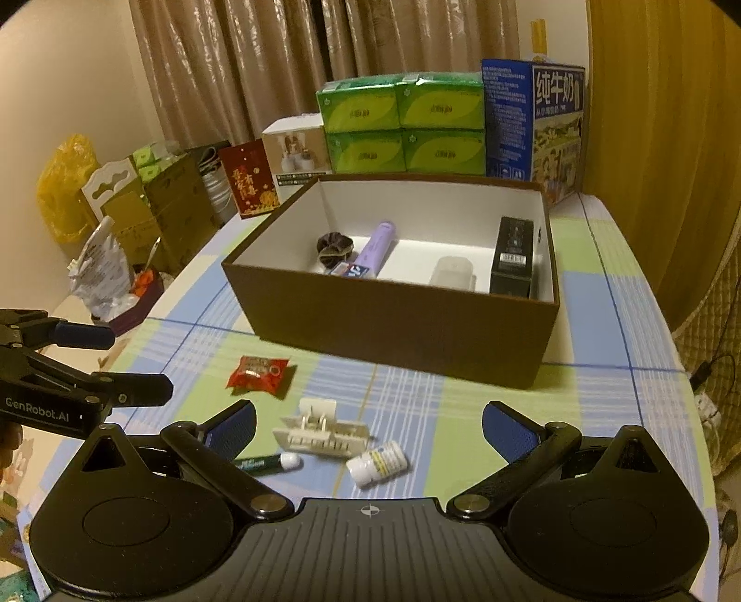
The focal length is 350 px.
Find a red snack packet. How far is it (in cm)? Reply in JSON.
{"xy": [255, 373], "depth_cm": 35.9}
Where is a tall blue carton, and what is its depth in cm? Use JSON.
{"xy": [533, 103], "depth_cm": 38.9}
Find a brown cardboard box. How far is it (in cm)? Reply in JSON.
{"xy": [392, 318], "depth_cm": 31.4}
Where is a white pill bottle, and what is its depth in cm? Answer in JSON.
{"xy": [382, 462], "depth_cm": 26.7}
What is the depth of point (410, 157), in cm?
52.5
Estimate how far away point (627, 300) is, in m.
0.378
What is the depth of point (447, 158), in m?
0.508
